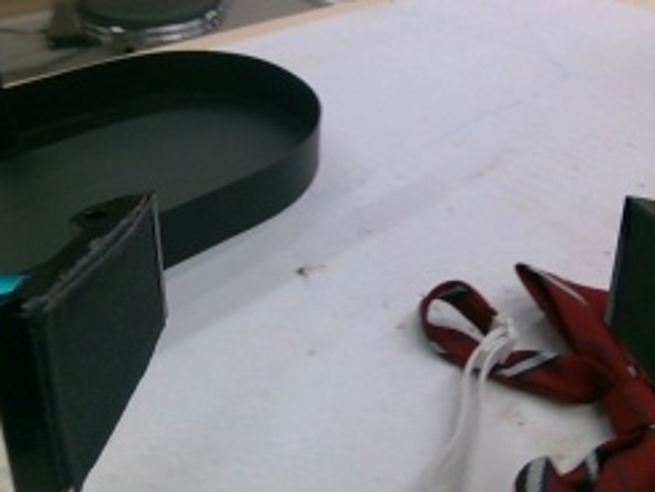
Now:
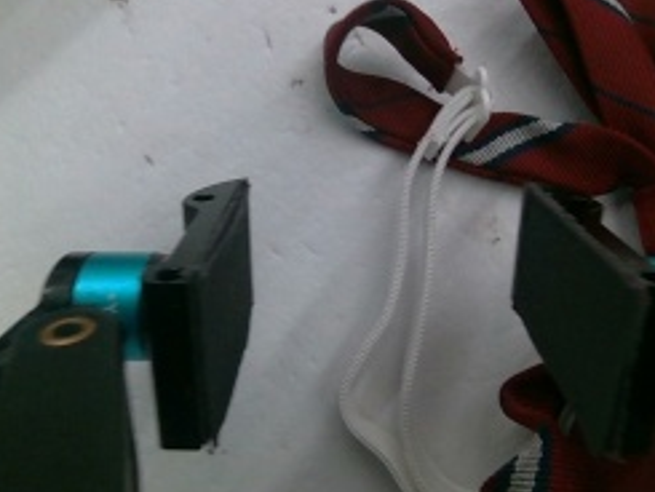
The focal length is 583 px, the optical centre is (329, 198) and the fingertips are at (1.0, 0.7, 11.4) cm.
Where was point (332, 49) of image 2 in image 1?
[424, 309]
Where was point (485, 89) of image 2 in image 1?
[510, 327]
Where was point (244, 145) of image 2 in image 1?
[368, 353]
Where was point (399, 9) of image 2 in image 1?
[462, 287]
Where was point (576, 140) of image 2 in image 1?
[564, 364]
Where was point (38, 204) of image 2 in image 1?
[244, 367]
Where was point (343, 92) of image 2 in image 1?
[429, 330]
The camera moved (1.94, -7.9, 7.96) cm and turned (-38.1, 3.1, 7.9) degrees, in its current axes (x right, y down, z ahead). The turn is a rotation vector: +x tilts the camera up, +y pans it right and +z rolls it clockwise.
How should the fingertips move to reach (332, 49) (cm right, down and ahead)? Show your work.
Same point in image 1: (424, 309)
Lens distortion: small
With the camera's turn undone = (424, 309) rotated by (38.1, -3.1, -7.9) degrees = (386, -116)
Parallax in y = -116 - 49 = -165 px
Pixels from centre = -116 - 198 = -314 px
Depth = (focal length × move down - pixels from centre × move ahead) / parallax = (583 × (-7.9) - (-314) × 7.96) / (-165) = (-4605.7 - (-2499.44)) / (-165) = -2106.26 / (-165) = 12.8 cm
Right of the camera = (x - centre x) × depth / focal length = (332 - 329) × 12.8 / 583 = 0.1 cm
Down from the camera = (y - centre y) × depth / focal length = (49 - 198) × 12.8 / 583 = -3.3 cm
Offset = (right, down, depth) - fingertips = (0.1, -3.3, 12.8) - (1.0, 0.7, 11.4) = (-0.9, -4.0, 1.4) cm
Would closing now pinch that exact spot? no
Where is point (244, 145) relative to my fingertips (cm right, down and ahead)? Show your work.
Same point in image 1: (368, 353)
Lens distortion: small
With the camera's turn undone = (368, 353) rotated by (38.1, -3.1, -7.9) degrees = (330, -56)
Parallax in y = -56 - 145 = -201 px
Pixels from centre = -56 - 198 = -254 px
Depth = (focal length × move down - pixels from centre × move ahead) / parallax = (583 × (-7.9) - (-254) × 7.96) / (-201) = (-4605.7 - (-2021.84)) / (-201) = -2583.86 / (-201) = 12.9 cm
Right of the camera = (x - centre x) × depth / focal length = (244 - 329) × 12.9 / 583 = -1.9 cm
Down from the camera = (y - centre y) × depth / focal length = (145 - 198) × 12.9 / 583 = -1.2 cm
Offset = (right, down, depth) - fingertips = (-1.9, -1.2, 12.9) - (1.0, 0.7, 11.4) = (-2.9, -1.9, 1.5) cm
Would closing now pinch that exact spot? no
